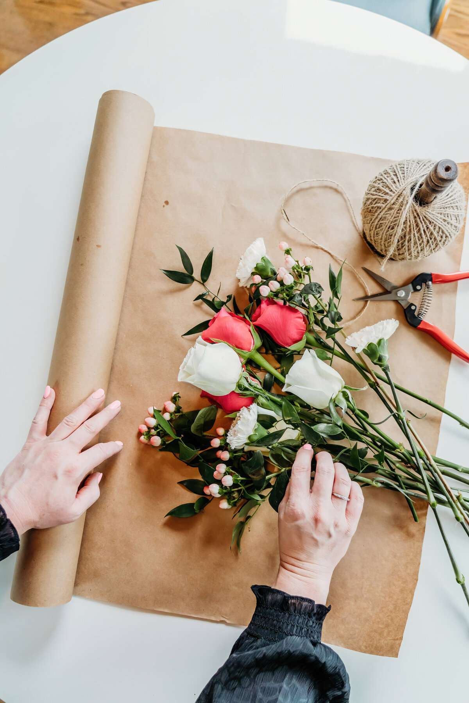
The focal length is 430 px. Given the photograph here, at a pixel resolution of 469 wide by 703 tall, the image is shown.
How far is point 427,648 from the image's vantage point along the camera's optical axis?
732 mm

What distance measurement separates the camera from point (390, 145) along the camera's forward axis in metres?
0.82

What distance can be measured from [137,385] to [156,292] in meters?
0.17

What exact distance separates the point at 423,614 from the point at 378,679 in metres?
0.13

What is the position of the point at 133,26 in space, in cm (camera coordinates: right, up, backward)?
(-20, 63, -84)

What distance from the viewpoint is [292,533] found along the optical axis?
0.61 m

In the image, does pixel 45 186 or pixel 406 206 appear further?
pixel 45 186

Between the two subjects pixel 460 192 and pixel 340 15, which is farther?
pixel 340 15

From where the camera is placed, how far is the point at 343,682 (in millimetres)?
584

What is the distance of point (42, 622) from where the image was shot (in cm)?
75

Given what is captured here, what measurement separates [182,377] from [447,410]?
1.49 feet

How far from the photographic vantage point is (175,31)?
84 centimetres

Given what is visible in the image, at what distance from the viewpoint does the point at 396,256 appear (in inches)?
29.1

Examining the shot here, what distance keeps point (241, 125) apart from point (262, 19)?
21 cm

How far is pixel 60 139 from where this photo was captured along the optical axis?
85 centimetres

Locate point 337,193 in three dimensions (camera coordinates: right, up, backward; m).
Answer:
(0.19, 0.29, -0.81)

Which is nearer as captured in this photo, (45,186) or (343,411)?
(343,411)

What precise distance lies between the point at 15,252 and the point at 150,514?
550mm

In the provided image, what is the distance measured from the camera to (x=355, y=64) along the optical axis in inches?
32.4

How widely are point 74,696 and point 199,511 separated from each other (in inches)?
14.7

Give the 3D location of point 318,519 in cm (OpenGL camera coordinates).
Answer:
(12, -23, -61)
